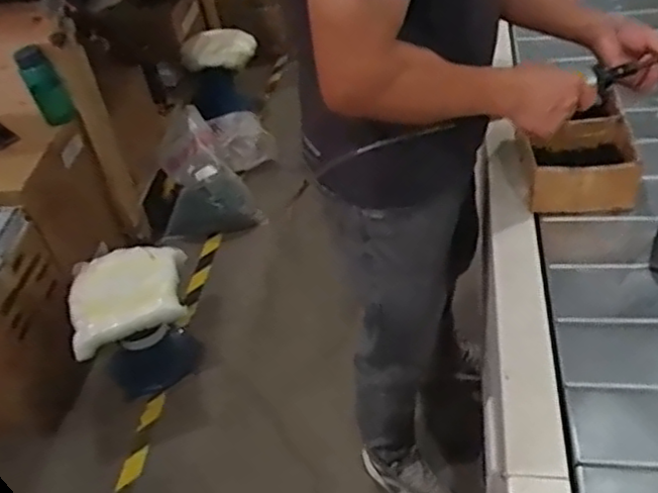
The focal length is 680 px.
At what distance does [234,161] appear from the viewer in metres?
2.71

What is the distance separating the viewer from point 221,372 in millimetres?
2045

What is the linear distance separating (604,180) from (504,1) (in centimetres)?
30.5

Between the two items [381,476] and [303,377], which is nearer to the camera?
[381,476]

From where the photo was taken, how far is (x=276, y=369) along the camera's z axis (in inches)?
77.76

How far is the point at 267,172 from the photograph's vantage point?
2.79 m

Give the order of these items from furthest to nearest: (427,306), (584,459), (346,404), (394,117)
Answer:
(346,404)
(427,306)
(394,117)
(584,459)

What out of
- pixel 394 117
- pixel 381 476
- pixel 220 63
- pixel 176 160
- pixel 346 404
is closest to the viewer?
pixel 394 117

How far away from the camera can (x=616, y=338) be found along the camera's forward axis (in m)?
0.84

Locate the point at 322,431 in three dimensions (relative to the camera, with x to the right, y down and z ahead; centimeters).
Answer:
(-1.8, 50.0, 184.1)

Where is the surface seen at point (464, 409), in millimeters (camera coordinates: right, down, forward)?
(352, 423, 1770)

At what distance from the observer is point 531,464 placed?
2.415 feet

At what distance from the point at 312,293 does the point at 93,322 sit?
573 mm

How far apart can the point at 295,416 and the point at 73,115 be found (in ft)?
3.32

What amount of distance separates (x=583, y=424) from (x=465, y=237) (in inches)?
25.53

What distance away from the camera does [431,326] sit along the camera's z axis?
3.644 feet

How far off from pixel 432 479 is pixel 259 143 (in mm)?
1635

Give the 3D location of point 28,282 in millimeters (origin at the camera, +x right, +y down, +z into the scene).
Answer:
(-785, 94, 1783)

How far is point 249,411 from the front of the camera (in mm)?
1956

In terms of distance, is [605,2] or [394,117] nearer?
[394,117]

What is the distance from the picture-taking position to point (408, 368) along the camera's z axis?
1.18 meters

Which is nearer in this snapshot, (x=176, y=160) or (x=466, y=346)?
(x=466, y=346)

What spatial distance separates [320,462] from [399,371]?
74.3 cm
